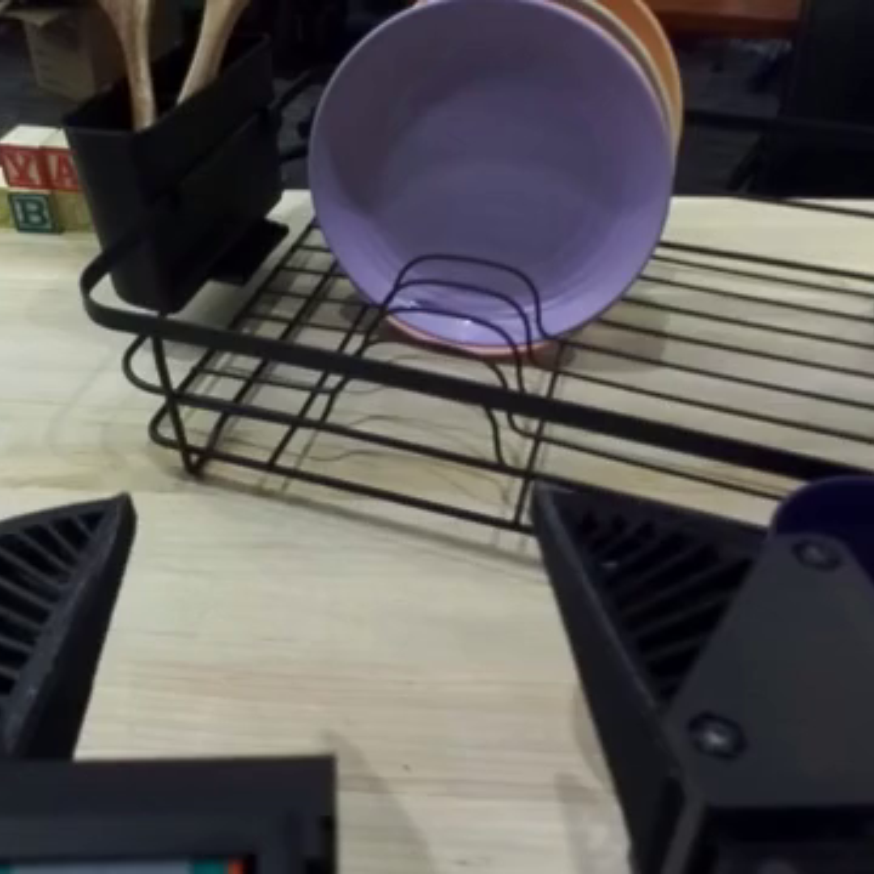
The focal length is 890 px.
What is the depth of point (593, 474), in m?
0.409
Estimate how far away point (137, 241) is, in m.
0.417
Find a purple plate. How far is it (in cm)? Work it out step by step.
Location: (491, 168)
Endpoints: (309, 177), (671, 177)
Span in the image = 671 - 309 = 362 px
Physical span ~ 17.3 cm
Depth = focal length * physical span / span in the image = 890 * 17.3 / 362 = 42.5 cm
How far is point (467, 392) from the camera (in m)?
0.310
